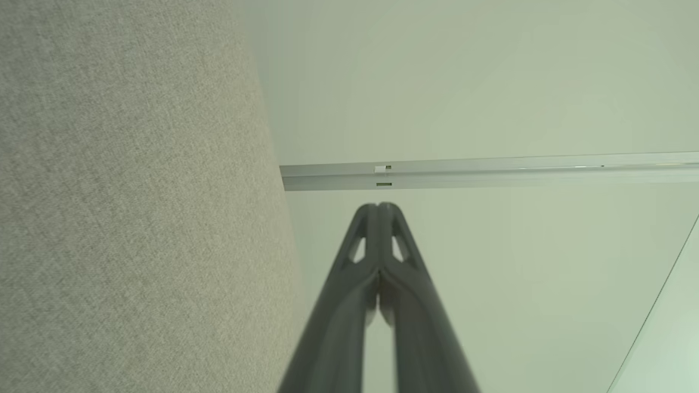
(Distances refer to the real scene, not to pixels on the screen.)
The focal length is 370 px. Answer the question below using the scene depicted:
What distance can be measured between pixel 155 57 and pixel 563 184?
84.3 centimetres

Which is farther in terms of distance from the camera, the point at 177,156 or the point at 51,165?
the point at 177,156

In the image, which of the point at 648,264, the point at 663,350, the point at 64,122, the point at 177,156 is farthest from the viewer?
the point at 663,350

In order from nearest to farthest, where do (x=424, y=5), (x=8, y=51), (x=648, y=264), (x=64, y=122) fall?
(x=8, y=51) → (x=64, y=122) → (x=424, y=5) → (x=648, y=264)

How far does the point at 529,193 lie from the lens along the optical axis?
2.720ft

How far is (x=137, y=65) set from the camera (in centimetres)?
21.1

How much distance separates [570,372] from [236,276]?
1311mm

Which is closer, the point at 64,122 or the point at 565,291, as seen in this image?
the point at 64,122

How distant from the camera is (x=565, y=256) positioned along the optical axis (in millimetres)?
927

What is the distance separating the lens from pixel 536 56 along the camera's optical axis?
0.660 meters

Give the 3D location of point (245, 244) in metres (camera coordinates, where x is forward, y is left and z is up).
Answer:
(0.346, 0.095, -0.044)

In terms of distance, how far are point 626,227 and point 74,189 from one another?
1068 mm

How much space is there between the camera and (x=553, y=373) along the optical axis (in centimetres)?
119.8

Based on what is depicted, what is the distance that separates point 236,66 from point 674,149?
2.927ft

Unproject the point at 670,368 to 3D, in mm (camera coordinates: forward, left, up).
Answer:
(1164, -1096, -589)

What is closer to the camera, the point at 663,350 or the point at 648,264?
the point at 648,264

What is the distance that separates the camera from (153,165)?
0.223m

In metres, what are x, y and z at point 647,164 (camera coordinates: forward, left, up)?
(0.768, -0.659, 0.071)

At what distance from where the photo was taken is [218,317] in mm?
290

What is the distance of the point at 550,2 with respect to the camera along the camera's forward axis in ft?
1.997

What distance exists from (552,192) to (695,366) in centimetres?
96.4

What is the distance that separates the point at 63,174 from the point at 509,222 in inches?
34.86

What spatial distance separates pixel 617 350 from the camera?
3.664 feet
